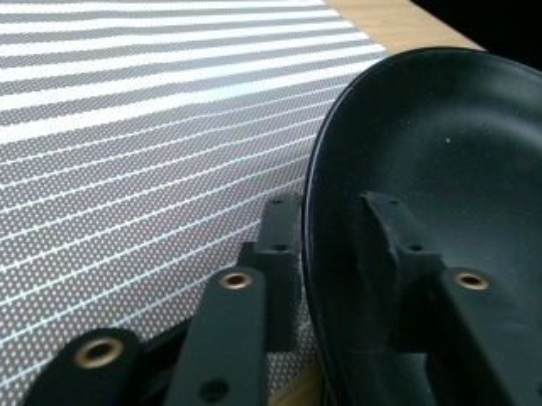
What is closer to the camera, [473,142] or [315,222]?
[315,222]

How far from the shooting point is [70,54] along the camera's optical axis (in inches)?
8.72

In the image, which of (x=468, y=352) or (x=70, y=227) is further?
(x=70, y=227)

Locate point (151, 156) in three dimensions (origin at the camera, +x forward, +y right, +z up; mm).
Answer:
(184, -58, 23)

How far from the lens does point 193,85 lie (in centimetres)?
23.2

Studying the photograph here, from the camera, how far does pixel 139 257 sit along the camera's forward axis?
14.7cm

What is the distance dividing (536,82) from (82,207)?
0.710 feet

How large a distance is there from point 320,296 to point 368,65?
0.277 metres

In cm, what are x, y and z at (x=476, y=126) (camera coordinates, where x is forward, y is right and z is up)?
(17.3, 10.1, 3.8)

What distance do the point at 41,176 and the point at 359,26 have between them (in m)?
0.334

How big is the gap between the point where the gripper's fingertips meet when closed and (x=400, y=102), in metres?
0.080

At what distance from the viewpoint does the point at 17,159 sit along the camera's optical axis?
164 mm

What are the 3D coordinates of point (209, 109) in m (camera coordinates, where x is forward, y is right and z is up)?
(0.220, -0.036, 0.056)

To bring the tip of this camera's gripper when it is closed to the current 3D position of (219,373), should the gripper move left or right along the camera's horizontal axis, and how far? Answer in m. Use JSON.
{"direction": "left", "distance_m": 0.025}

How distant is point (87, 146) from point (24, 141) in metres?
0.025

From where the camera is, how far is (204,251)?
0.157 m

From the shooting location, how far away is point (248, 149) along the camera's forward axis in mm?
205

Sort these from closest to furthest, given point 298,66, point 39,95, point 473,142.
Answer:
point 473,142, point 39,95, point 298,66

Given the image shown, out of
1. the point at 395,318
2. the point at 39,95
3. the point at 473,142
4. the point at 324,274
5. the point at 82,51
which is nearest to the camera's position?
the point at 395,318

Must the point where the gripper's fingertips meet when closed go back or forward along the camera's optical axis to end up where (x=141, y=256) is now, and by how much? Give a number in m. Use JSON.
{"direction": "forward", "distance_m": 0.037}

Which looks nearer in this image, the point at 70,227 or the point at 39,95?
the point at 70,227

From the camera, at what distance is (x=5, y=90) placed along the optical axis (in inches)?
7.45

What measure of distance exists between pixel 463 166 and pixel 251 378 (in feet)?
0.511

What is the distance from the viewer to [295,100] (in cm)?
25.0

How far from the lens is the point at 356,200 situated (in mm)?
127

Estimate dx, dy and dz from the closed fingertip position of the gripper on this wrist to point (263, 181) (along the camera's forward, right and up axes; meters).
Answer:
(0.080, -0.022, 0.018)

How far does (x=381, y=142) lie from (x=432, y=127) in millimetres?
37
